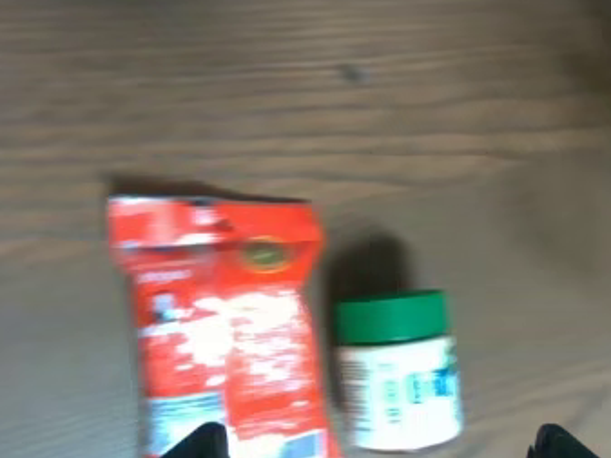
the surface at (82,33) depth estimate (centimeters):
34.8
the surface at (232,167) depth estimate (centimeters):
36.2
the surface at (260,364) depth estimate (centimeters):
32.2
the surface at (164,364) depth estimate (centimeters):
31.4
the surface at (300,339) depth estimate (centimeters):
32.9
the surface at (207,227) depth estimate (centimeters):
33.6
